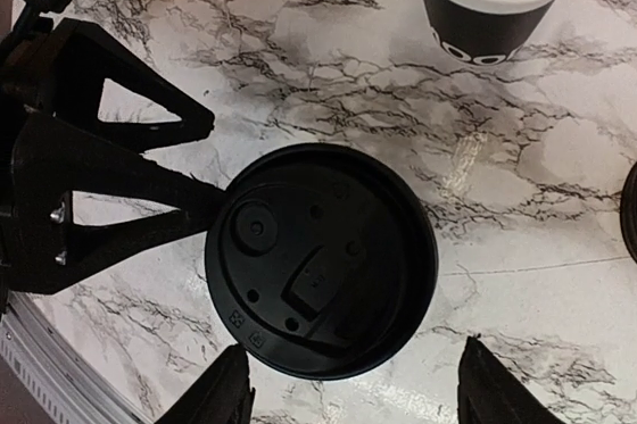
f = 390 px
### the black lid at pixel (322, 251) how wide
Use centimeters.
8.0 cm

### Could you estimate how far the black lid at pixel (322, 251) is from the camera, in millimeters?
126 mm

